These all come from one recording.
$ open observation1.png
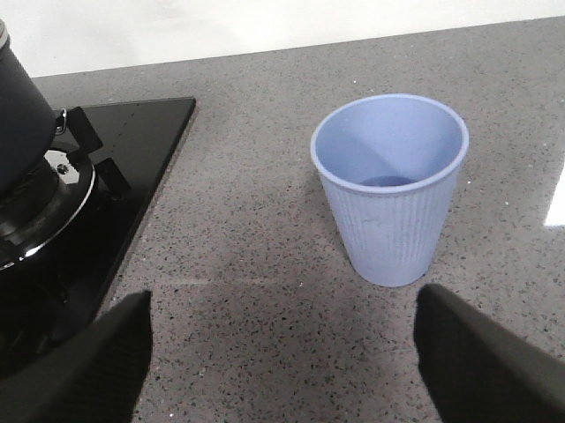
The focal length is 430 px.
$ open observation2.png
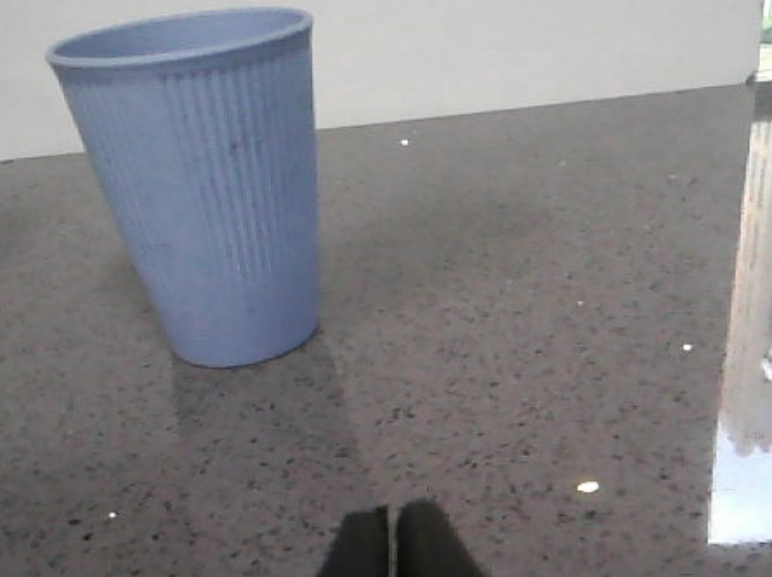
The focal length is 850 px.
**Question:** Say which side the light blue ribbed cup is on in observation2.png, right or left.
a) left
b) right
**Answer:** a)

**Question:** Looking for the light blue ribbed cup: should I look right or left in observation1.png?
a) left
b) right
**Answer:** b)

